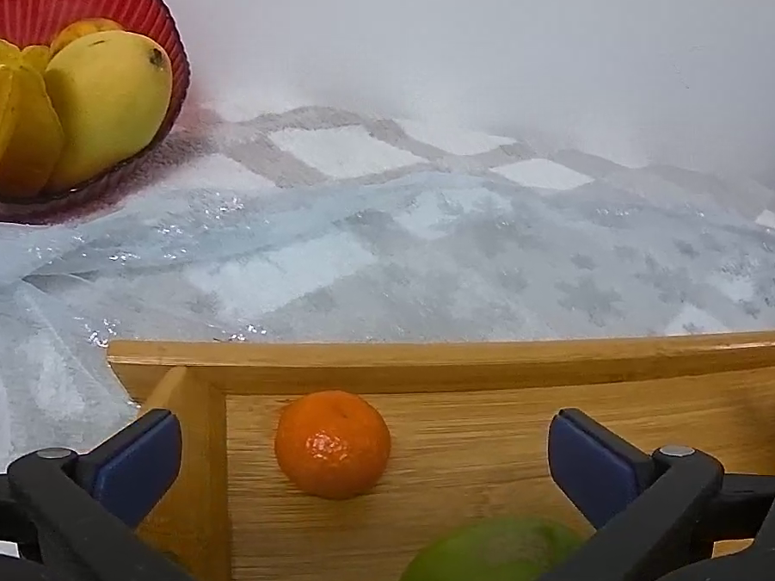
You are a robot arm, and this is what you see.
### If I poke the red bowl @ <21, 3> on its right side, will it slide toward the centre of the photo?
No

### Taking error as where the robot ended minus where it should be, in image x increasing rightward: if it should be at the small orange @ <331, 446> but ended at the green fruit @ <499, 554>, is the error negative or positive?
Positive

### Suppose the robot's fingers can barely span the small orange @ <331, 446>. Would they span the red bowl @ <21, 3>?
No

